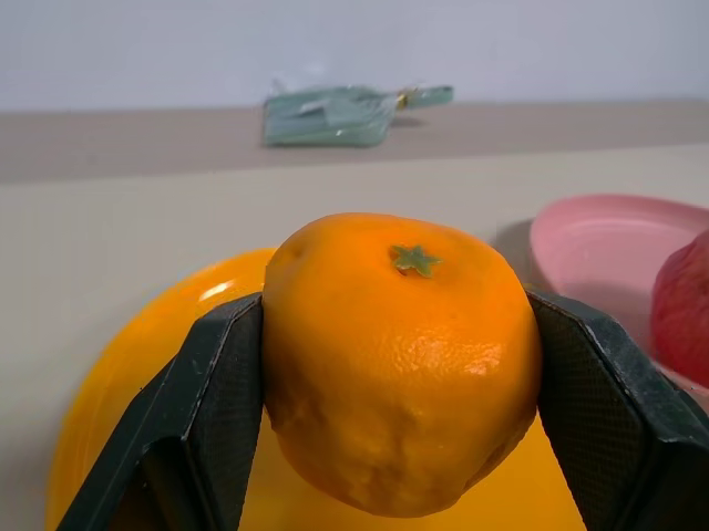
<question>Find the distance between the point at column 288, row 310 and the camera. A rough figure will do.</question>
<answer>Roughly 8 cm.</answer>
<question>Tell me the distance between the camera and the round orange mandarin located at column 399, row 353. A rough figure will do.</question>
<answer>Around 7 cm.</answer>
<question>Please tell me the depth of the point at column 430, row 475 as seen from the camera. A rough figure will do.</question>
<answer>7 cm or so.</answer>
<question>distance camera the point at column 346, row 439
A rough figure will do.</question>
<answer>The point at column 346, row 439 sits about 7 cm away.</answer>
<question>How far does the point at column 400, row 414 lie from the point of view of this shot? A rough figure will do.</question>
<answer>Its depth is about 7 cm.</answer>
